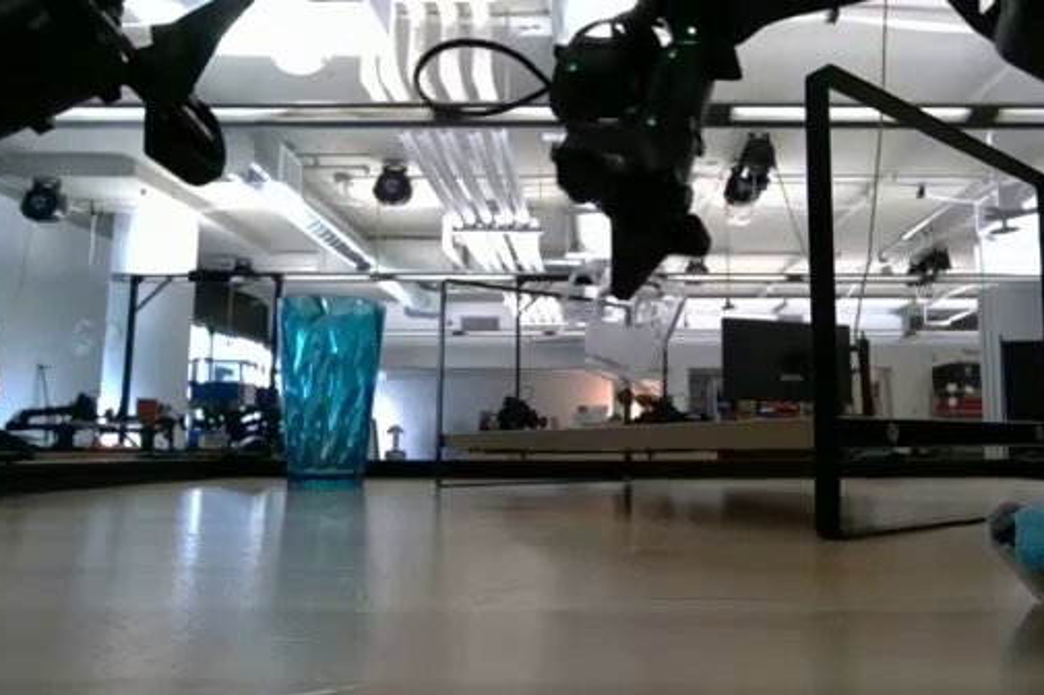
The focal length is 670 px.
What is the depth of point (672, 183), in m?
0.524
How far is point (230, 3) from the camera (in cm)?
40.1
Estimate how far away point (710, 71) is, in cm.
53.8
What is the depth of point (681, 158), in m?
0.523
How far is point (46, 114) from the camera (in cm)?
39.1
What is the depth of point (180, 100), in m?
0.406
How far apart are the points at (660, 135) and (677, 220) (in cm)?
7.6
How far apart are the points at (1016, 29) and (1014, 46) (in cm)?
1.6
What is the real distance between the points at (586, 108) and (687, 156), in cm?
10.7
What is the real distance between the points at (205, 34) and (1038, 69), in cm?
54.5
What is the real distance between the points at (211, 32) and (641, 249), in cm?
30.4
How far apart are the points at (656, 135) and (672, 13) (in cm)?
10.0
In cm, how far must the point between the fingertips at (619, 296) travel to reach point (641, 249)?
4.1
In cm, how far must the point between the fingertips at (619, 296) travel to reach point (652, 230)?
5.8
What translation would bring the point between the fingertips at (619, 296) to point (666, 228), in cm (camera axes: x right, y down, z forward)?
3.8, -5.5, 0.6
